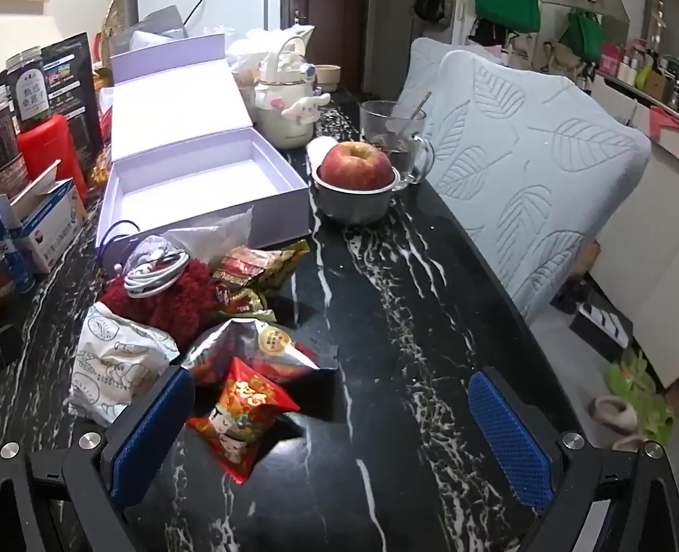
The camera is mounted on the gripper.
How far is the desk at (393, 280) beyond the red snack packet at (243, 415) as seen from the camera?
A: 0.140 metres
B: 0.279 metres
A: 0.140 metres
the point at (507, 13) further than 0.99 metres from cam
A: No
B: Yes
B: Yes
depth of the point at (468, 422)
A: 0.407 metres
B: 0.215 metres
C: 0.770 metres
D: 0.114 metres
B: 0.215 metres
